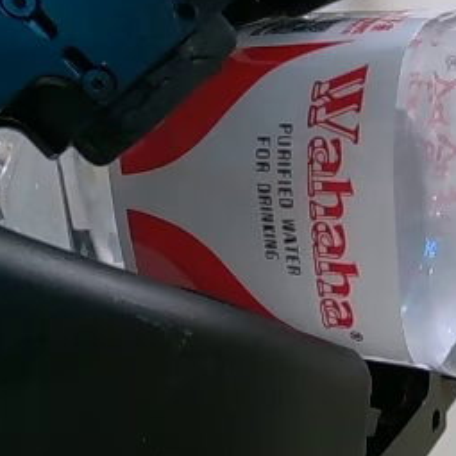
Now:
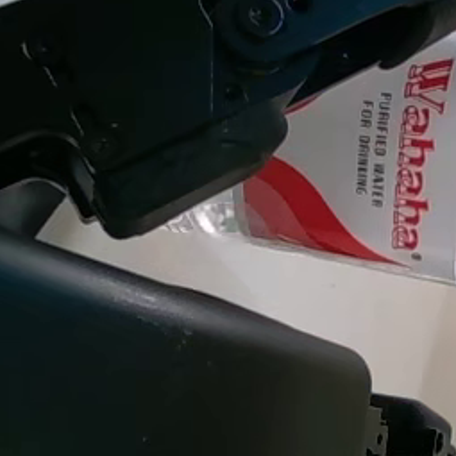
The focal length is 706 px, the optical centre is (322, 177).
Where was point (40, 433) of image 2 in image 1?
on the gripper
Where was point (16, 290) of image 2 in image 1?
on the gripper
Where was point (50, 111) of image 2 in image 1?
on the gripper
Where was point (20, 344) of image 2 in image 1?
on the gripper
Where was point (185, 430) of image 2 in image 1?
on the gripper
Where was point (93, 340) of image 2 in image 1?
on the gripper
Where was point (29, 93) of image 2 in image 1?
on the gripper
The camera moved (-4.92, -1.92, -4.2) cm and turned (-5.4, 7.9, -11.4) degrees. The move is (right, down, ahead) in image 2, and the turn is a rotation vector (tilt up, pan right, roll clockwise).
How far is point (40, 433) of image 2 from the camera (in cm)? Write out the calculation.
Match in image 1: it moves with the camera, so can't triangulate
Depth by eye ≈ 5.8 cm
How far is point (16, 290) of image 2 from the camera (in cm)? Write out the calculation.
Match in image 1: it moves with the camera, so can't triangulate
Depth by eye ≈ 5.7 cm
